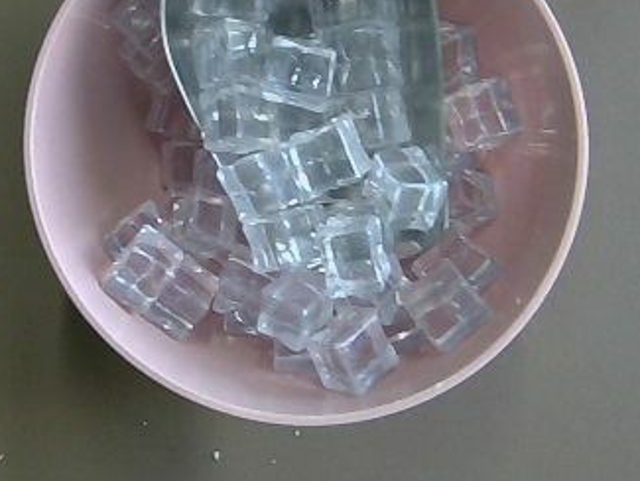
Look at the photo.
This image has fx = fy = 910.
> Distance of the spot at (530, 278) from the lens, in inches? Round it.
13 in.
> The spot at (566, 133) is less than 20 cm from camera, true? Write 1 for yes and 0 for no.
0
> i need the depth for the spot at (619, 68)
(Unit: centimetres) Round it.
43 cm.
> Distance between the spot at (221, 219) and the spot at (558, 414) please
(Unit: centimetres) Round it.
18 cm.
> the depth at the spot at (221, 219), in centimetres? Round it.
36 cm.
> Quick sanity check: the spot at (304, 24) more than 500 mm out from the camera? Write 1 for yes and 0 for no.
0
